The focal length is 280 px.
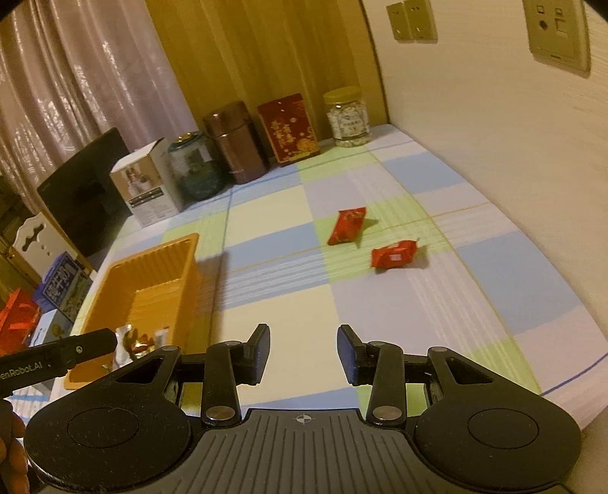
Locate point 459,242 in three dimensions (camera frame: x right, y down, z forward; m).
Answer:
(0.220, -0.028, 0.355)

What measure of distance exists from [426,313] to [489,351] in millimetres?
88

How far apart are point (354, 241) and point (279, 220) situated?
0.536 ft

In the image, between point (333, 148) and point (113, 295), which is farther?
point (333, 148)

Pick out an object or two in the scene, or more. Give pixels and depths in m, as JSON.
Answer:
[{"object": "orange tray", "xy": [152, 262], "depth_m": 0.469}]

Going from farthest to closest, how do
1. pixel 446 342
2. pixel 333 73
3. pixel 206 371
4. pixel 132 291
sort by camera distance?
1. pixel 333 73
2. pixel 132 291
3. pixel 446 342
4. pixel 206 371

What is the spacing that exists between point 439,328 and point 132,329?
0.458m

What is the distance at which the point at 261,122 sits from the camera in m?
0.664

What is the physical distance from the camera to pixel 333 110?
61.7cm

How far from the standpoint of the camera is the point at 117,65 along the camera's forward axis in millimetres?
1043

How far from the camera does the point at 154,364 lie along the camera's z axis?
0.259 ft

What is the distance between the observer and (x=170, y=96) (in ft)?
4.134

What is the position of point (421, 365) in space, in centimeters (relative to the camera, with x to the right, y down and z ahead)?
(3.9, 3.4, 8.4)

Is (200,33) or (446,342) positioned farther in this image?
(200,33)

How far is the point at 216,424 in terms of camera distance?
0.054 metres

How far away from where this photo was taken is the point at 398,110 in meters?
0.639

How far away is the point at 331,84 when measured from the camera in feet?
2.112

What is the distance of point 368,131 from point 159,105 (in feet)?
4.286
